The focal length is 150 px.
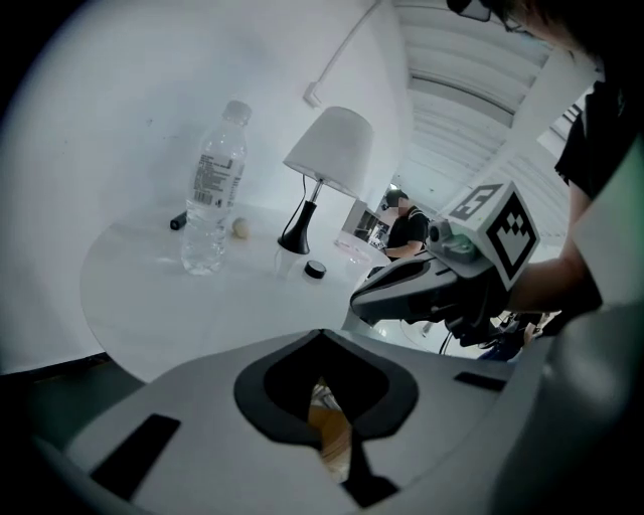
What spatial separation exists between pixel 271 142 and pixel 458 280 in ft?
2.392

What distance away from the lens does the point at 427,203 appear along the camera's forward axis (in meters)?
4.119

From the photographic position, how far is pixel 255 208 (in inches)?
24.50

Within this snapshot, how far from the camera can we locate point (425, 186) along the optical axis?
10.785ft

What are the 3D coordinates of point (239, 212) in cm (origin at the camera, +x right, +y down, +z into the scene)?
(-29.1, -15.7, 50.0)

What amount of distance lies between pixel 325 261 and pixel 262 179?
18.71 inches

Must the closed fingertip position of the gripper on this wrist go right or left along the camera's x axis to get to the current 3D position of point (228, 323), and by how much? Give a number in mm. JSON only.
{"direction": "left", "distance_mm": 117}

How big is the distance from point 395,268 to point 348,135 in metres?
0.292

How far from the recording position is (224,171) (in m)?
0.143

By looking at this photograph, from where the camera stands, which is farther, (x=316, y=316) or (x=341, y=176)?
(x=341, y=176)

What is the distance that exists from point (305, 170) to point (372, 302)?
0.313 meters

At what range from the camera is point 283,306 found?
0.223 m

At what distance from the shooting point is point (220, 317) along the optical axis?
158 millimetres

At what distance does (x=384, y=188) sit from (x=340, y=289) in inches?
84.58

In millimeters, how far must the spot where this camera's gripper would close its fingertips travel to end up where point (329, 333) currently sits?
10

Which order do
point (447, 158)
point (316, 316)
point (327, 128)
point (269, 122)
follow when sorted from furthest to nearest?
point (447, 158), point (269, 122), point (327, 128), point (316, 316)

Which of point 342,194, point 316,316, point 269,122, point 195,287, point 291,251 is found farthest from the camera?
point 342,194

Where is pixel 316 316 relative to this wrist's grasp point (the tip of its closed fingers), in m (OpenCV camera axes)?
(-0.015, 0.043, 0.123)

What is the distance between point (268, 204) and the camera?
0.712 metres

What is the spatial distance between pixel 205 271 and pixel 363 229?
5.759ft

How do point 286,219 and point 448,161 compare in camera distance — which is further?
point 448,161

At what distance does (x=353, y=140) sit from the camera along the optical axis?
27.8cm

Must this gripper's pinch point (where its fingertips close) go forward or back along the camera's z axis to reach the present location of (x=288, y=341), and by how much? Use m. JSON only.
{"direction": "back", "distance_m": 0.024}

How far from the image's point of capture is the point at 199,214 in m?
0.154

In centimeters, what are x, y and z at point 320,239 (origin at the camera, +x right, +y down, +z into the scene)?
(-0.1, -6.7, 62.4)

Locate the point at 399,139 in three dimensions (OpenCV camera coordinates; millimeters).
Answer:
(985, -1456, 1486)

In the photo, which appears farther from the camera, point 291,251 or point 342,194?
point 342,194
